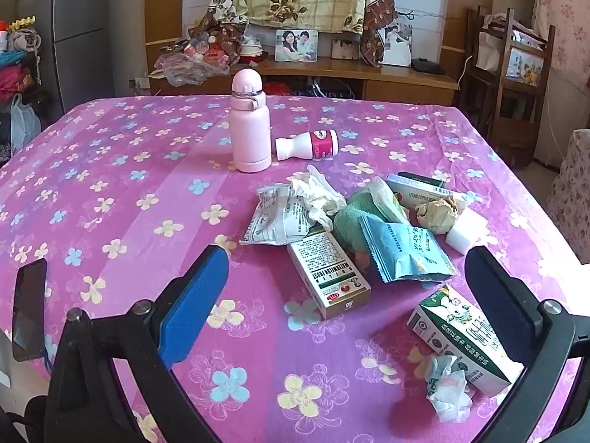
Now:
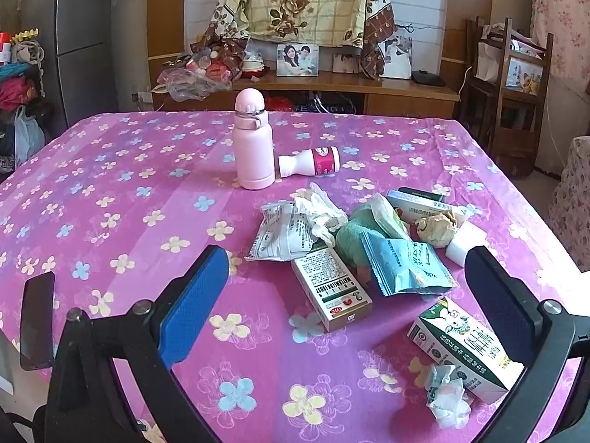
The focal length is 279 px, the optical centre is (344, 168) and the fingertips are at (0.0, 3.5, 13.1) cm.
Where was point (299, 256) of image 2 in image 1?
[296, 240]
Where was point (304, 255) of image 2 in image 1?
[301, 239]
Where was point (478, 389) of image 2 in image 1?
[479, 381]
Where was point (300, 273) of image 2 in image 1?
[296, 258]
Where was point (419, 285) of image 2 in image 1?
[420, 271]
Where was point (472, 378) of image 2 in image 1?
[474, 370]
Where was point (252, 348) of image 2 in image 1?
[245, 336]
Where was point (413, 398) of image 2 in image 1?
[413, 390]
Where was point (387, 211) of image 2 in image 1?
[386, 195]
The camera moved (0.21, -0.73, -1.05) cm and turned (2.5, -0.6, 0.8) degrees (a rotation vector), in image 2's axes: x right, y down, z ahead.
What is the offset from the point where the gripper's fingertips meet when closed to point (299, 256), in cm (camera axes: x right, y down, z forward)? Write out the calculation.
Same point in image 1: (296, 240)
Lens distortion: small
With the camera's turn undone = (296, 240) rotated by (-2.5, 0.6, -0.8) degrees = (300, 254)
Parallax in y = 254 − 256 = -2 px, too small to triangulate
Depth ≈ 30.2 cm
Right of the camera ≈ -5.1 cm
Down from the camera ≈ 9.9 cm
Offset = (right, down, depth) − fingertips = (-5.1, 9.9, 30.2) − (0.0, 3.5, 13.1) = (-5.1, 6.4, 17.1) cm
Between the fingers? no
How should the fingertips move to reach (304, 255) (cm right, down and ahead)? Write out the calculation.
Same point in image 1: (301, 239)
Lens distortion: small
With the camera's turn undone = (301, 239) rotated by (-2.5, 0.6, -0.8) degrees = (305, 253)
Parallax in y = 253 − 255 = -2 px, too small to triangulate
Depth ≈ 30.3 cm
Right of the camera ≈ -4.5 cm
Down from the camera ≈ 9.9 cm
Offset = (right, down, depth) − fingertips = (-4.5, 9.9, 30.3) − (0.0, 3.5, 13.1) = (-4.5, 6.4, 17.2) cm
Between the fingers? no
